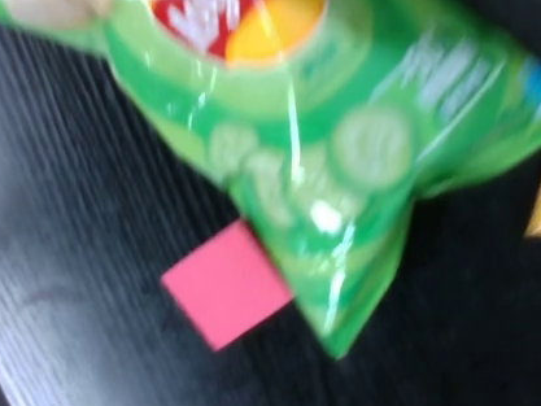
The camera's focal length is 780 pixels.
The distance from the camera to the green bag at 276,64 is 259 mm.
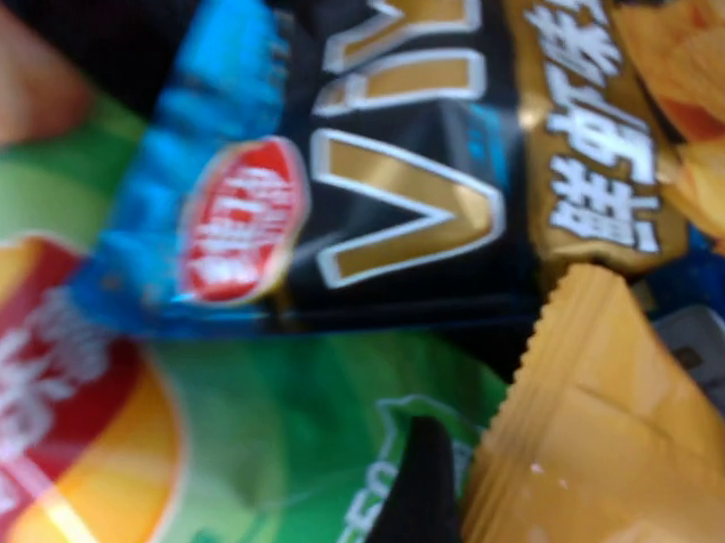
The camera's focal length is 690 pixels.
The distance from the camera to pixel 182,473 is 118 mm.
